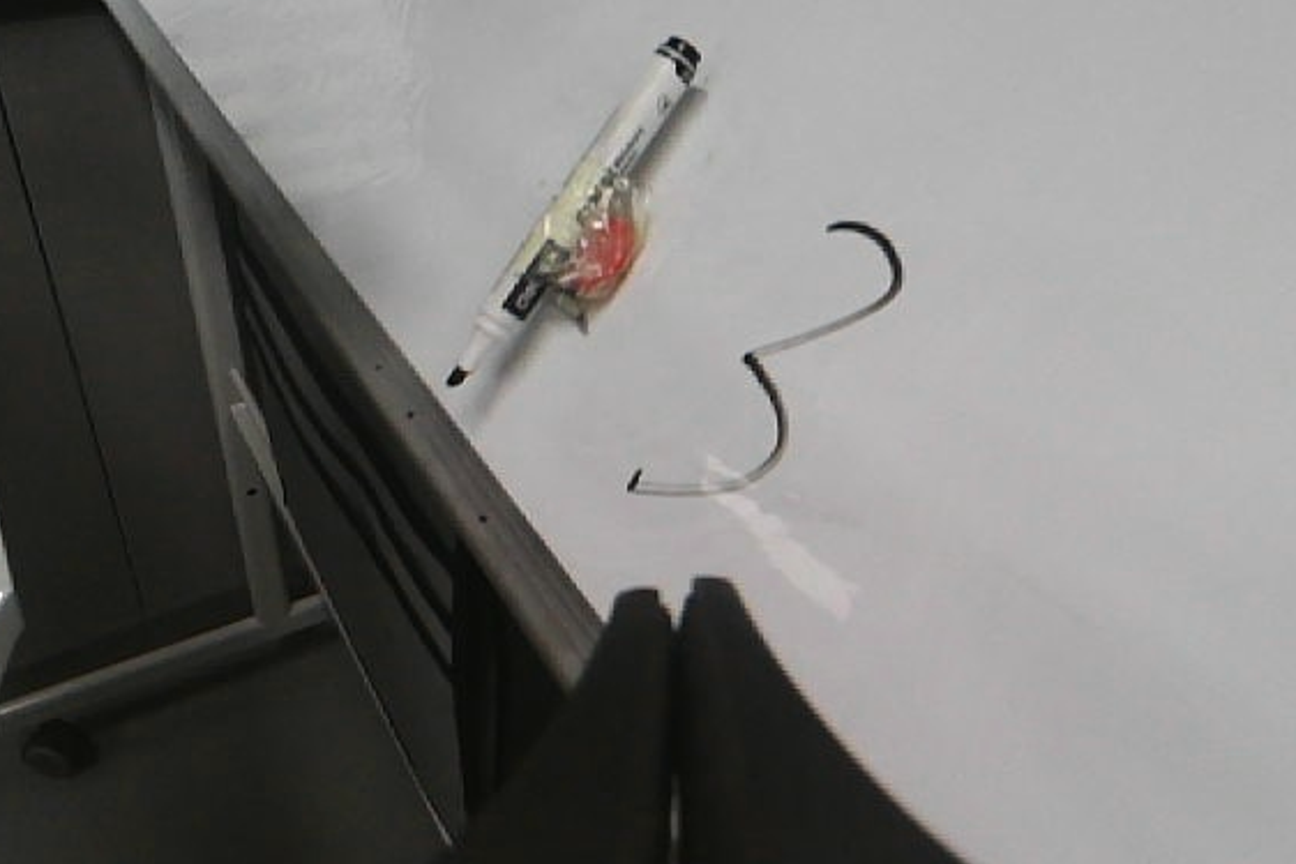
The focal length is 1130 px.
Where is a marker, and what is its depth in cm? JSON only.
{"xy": [612, 155], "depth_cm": 36.6}
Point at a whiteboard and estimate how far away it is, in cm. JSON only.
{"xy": [1073, 542], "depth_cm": 25.3}
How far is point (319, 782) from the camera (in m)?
1.190
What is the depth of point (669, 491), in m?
0.328
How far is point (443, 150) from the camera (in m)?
0.465
